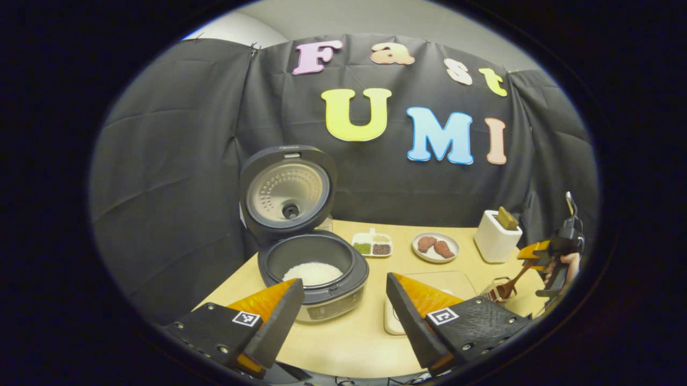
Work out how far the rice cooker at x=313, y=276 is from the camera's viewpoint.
roughly 0.429 meters
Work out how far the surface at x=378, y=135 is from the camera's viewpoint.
roughly 0.785 meters
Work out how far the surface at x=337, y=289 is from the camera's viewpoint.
roughly 0.284 meters
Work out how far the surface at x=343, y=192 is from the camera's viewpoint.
roughly 0.911 meters
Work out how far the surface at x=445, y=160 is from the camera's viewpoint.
roughly 0.761 meters
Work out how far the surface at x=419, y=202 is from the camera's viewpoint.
roughly 0.863 meters
